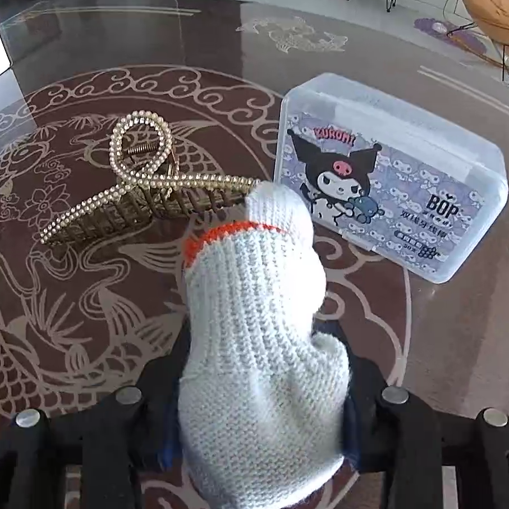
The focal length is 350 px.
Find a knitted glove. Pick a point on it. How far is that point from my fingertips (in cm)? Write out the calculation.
Where the fingertips would meet: pixel (260, 336), depth ≈ 12.9 cm
Knitted glove: pixel (259, 351), depth ≈ 8.2 cm
Ahead = object depth - fingertip depth = 8.2 - 12.9 = -4.7 cm
Right of the fingertips ≈ -0.1 cm
Down from the fingertips ≈ -1.0 cm
Straight-line distance = √(ahead² + right² + down²) = √((-4.7)² + (-0.1)² + (-1.0)²) = 4.8 cm
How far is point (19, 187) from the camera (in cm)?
17.8
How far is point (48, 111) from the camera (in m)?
0.23
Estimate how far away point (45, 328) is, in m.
0.13
